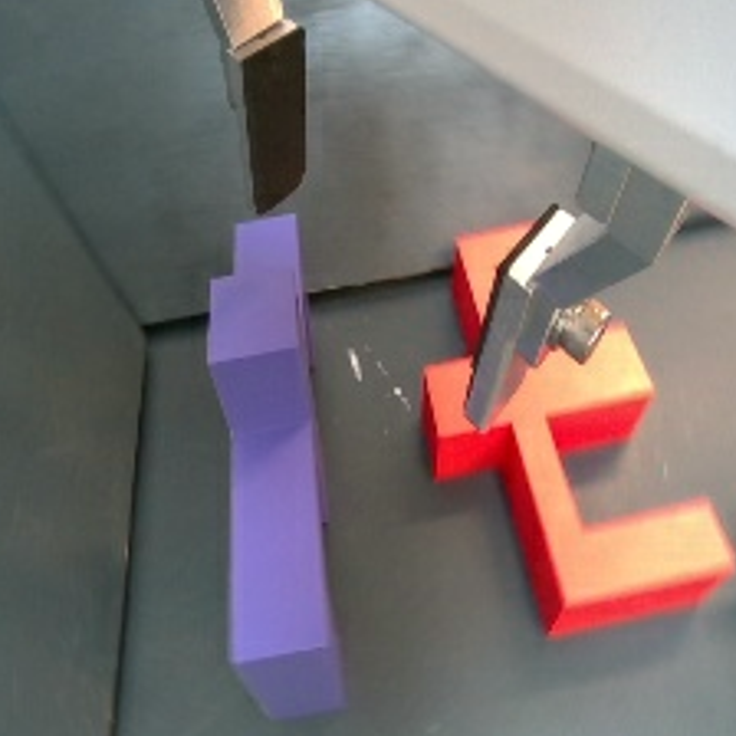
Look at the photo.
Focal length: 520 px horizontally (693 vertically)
The distance from the camera to pixel column 31, row 346 comes out to 23.9 centimeters.
The real-world distance between pixel column 34, row 681 and pixel column 87, row 533 is approximately 5.1 centimeters.
Seen from the camera, pixel column 409, row 27 lies at a depth of 29.6 centimeters.
Pixel column 34, row 681 sits 18.6 centimeters from the camera.
The distance between the lens and pixel column 103, row 340 is 27.3 centimeters.
